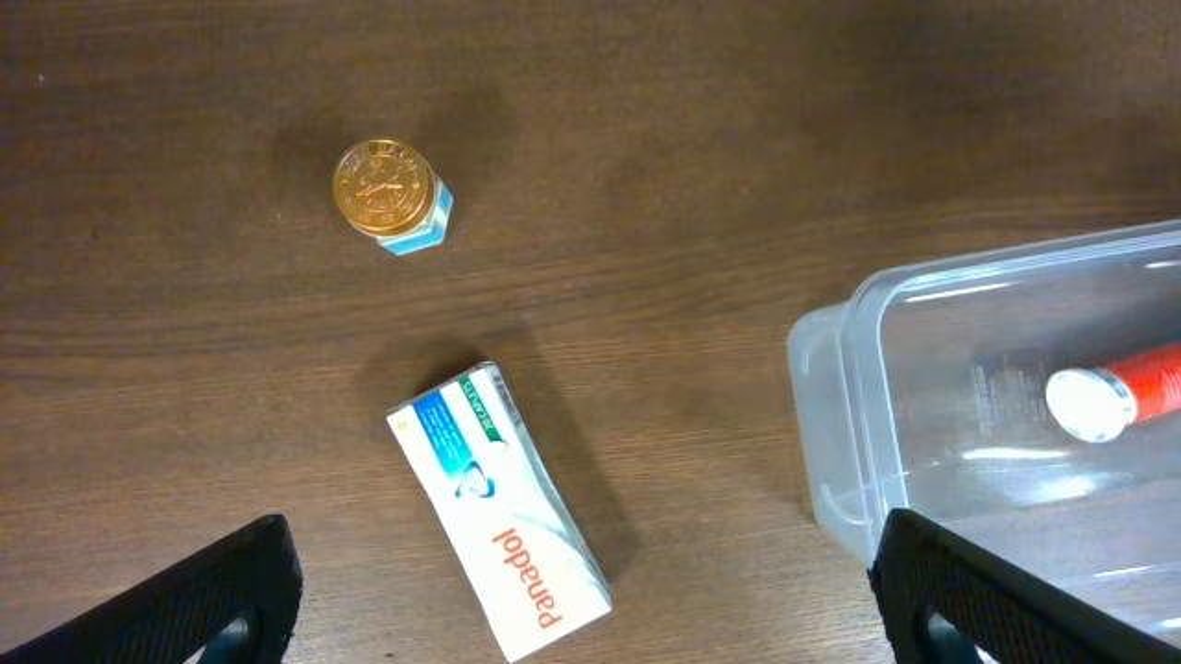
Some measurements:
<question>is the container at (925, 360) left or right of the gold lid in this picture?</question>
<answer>right</answer>
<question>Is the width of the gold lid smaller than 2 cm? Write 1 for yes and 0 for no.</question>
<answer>0</answer>
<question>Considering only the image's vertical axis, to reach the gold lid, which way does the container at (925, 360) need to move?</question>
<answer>up</answer>
